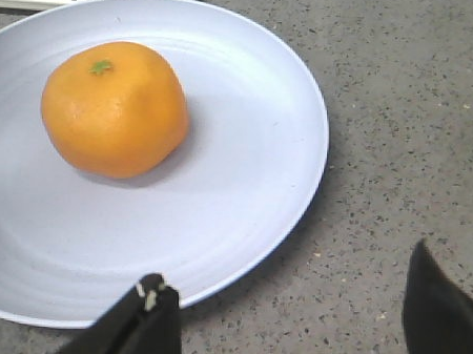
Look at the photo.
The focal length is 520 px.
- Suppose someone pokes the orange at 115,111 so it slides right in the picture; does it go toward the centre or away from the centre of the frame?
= toward the centre
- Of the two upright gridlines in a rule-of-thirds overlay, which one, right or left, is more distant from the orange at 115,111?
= right
